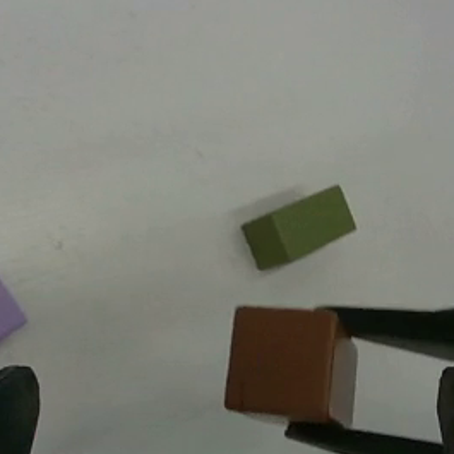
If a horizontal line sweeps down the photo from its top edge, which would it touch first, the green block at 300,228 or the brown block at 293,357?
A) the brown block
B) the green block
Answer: B
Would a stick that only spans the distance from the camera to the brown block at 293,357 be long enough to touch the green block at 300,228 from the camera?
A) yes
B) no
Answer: B
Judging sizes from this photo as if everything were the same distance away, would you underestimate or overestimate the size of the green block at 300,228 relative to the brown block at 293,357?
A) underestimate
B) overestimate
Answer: A
